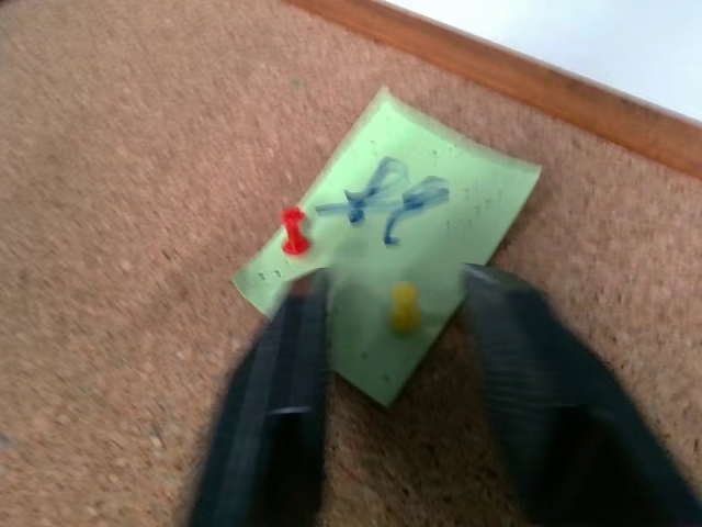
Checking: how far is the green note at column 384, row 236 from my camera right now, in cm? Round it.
It's about 11 centimeters away.
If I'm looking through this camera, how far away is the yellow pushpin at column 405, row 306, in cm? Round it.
Roughly 10 centimeters.
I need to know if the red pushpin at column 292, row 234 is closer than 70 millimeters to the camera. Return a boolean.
False
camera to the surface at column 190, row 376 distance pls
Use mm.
It's roughly 102 millimeters from the lens.
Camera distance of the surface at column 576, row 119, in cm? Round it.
Its depth is about 13 centimeters.
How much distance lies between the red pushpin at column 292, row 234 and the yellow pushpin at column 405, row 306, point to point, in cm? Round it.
I get 3 centimeters.
